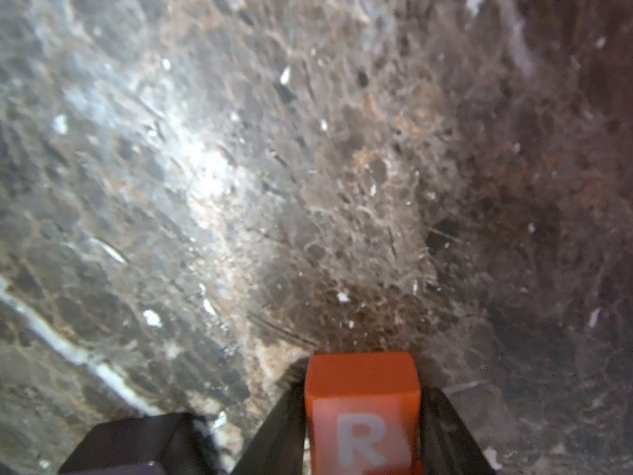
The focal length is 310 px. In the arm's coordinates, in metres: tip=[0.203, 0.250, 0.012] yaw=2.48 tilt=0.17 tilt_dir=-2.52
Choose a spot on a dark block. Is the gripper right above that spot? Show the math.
Dark block: at (129, 454)
Spot straight below the gripper: (359, 407)
Error right in the picture: about -0.064 m
Error up in the picture: about -0.004 m
Picture right, in the arm's axes = (cos(yaw), sin(yaw)) = (cos(2.48), sin(2.48)) = (-0.789, 0.614)
Picture up, in the arm's axes = (-sin(yaw), cos(yaw)) = (-0.614, -0.789)
Move = error right * picture right + error up * picture up = -0.064 * (-0.789, 0.614) + (-0.004) * (-0.614, -0.789) = (0.053, -0.036) m
Target = tip + move = (0.203, 0.250) + (0.053, -0.036) = (0.256, 0.214) m
Length of the move = sqrt(0.053^2 + (-0.036)^2) = 0.064 m
Lined up (within 0.02 m)? 0.064 >= 0.02, so no
